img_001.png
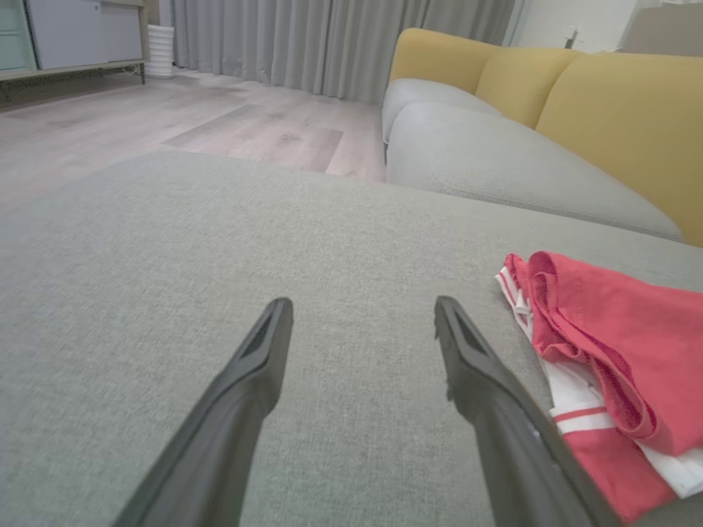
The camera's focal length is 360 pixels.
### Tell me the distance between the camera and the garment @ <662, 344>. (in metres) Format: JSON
{"answer_m": 0.206}

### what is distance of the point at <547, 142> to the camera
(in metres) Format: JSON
{"answer_m": 1.109}

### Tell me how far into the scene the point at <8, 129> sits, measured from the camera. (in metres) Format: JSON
{"answer_m": 1.465}

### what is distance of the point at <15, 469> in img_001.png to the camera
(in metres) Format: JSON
{"answer_m": 0.142}

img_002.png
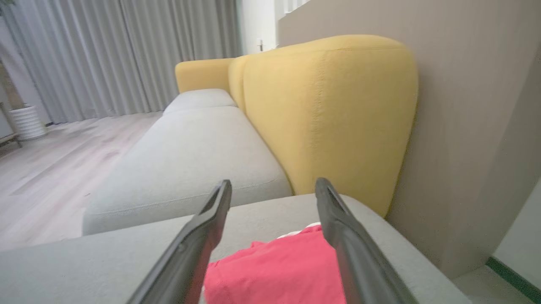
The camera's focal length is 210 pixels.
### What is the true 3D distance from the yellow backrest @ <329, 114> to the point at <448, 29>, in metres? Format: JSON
{"answer_m": 0.321}

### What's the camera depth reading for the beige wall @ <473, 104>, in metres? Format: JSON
{"answer_m": 0.420}

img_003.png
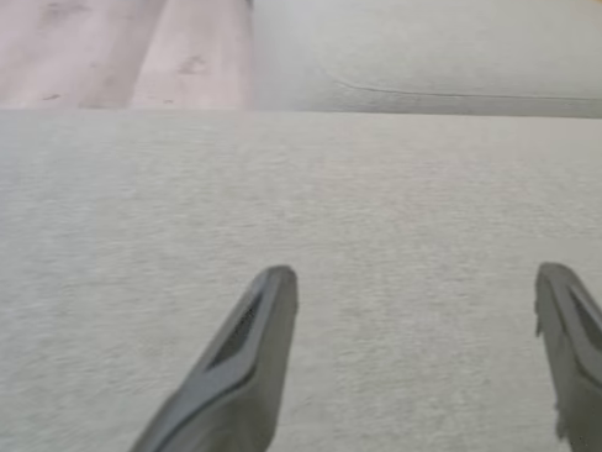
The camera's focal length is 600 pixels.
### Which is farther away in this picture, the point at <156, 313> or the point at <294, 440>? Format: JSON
{"answer": "point at <156, 313>"}

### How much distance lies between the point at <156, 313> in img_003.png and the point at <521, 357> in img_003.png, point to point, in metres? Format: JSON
{"answer_m": 0.134}

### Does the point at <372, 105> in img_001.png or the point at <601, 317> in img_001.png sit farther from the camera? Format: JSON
{"answer": "point at <372, 105> in img_001.png"}

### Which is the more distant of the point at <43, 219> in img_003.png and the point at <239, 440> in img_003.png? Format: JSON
{"answer": "point at <43, 219> in img_003.png"}

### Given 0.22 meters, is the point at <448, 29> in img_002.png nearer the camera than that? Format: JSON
{"answer": false}

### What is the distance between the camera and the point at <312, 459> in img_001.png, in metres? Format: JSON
{"answer_m": 0.161}

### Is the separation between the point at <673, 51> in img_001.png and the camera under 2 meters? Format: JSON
{"answer": true}

